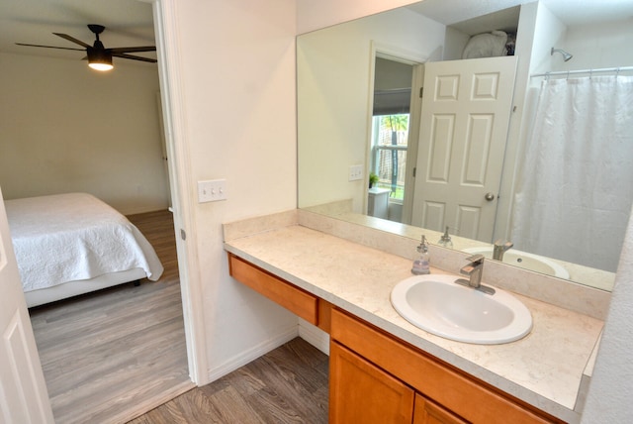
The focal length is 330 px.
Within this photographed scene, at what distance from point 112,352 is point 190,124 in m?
1.62

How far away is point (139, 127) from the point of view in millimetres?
5398

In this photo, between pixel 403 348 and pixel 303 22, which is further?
pixel 303 22

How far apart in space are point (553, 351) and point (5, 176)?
236 inches

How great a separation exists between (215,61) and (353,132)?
32.2 inches

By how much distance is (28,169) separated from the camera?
4.55 metres

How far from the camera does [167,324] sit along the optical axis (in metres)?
2.44

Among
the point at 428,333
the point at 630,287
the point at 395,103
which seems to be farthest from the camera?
the point at 395,103

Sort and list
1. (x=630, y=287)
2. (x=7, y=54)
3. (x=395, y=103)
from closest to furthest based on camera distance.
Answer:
(x=630, y=287), (x=395, y=103), (x=7, y=54)

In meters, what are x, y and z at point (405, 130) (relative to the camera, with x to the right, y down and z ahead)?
(0.45, -0.42, 1.69)

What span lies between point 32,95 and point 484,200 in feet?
18.6

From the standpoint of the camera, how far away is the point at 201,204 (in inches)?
66.1

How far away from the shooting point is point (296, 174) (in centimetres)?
208

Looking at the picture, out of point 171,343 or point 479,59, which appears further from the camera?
point 171,343

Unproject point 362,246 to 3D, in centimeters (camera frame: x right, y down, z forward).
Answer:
(24, 18, 174)

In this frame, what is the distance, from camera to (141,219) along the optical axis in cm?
520

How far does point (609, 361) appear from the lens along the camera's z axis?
0.60 metres

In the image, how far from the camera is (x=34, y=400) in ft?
3.62

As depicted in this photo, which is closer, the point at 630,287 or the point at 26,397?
the point at 630,287

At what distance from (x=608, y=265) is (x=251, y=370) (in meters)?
1.83

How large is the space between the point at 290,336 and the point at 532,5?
2.18 m

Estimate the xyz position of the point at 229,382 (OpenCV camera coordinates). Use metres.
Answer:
(-0.50, 0.99, 1.92)

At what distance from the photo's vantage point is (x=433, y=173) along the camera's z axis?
63.2 inches
